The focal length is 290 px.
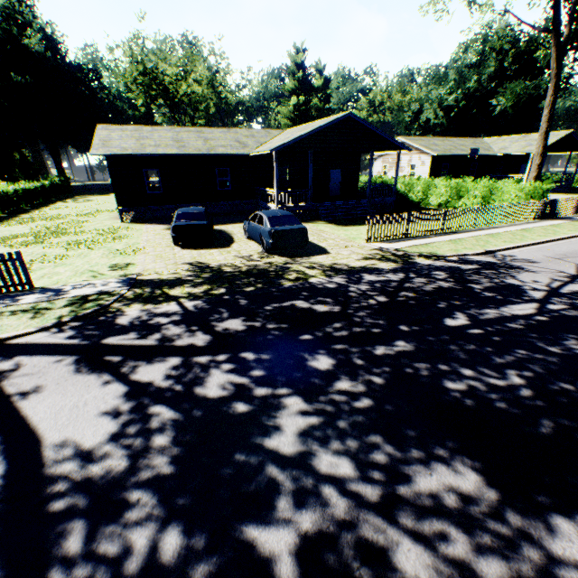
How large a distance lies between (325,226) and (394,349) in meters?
13.5

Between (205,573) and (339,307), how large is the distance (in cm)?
594

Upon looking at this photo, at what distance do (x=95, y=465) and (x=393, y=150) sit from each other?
24.2m

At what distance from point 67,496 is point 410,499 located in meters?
4.03

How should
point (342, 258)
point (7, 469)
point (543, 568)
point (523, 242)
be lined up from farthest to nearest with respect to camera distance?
point (523, 242) → point (342, 258) → point (7, 469) → point (543, 568)

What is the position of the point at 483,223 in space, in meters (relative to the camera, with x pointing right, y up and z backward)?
(11.36, 3.82, -16.88)

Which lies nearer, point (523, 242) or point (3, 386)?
point (3, 386)

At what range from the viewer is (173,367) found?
5598 mm

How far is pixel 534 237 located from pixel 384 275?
9.88 meters

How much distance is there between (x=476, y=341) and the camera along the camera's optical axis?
622 cm

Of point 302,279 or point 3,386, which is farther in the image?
point 302,279

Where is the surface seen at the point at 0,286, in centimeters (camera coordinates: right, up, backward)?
(-902, 7, -903)

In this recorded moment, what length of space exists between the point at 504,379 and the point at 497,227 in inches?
596

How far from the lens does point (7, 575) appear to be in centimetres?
276

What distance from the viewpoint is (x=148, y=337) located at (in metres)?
6.61

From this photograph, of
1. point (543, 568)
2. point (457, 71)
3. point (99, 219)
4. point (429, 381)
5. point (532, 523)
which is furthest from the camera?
point (457, 71)

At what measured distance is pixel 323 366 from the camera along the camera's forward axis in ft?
18.2

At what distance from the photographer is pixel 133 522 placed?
3160mm

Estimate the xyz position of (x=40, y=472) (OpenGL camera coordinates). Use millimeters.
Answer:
(-3176, -2346, -3689)

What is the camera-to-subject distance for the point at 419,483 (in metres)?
3.49

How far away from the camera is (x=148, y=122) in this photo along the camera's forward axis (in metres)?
76.1

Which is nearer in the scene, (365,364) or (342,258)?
(365,364)

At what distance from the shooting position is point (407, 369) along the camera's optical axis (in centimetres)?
543
